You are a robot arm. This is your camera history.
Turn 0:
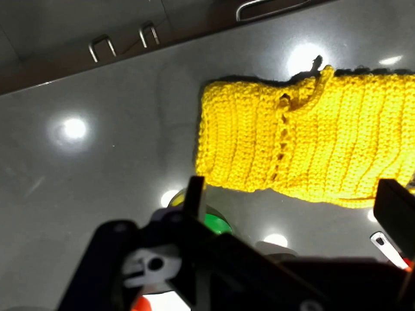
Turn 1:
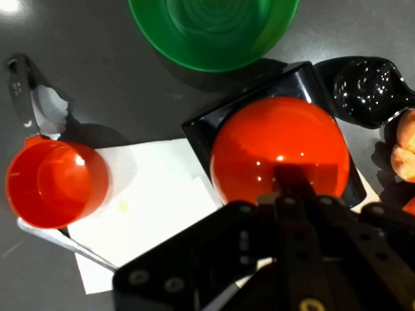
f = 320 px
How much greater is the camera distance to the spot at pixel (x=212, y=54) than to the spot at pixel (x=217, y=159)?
around 59 millimetres
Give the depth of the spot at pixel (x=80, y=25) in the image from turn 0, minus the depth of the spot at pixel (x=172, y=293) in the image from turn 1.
980 millimetres
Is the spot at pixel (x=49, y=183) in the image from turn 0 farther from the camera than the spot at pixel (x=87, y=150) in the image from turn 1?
yep
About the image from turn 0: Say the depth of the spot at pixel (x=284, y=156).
around 380 millimetres
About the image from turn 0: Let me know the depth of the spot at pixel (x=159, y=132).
around 403 millimetres
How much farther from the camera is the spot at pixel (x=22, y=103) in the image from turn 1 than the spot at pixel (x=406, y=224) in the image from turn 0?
152 millimetres
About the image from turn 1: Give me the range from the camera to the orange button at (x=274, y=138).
around 174 millimetres
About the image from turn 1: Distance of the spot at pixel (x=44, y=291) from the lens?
around 351 millimetres
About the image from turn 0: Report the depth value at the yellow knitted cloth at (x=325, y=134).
around 367 millimetres
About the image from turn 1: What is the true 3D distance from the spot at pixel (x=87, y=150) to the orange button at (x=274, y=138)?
around 181 millimetres
